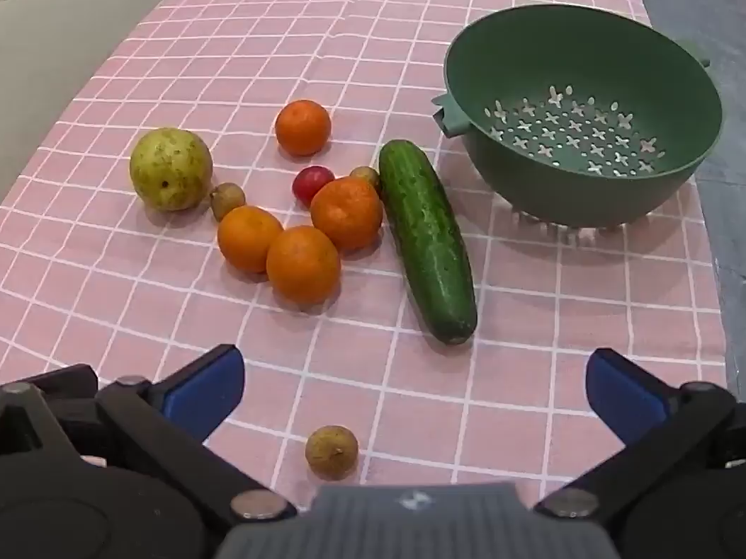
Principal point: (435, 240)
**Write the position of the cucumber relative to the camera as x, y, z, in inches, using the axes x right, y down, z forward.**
[0.1, 0.1, 12.0]

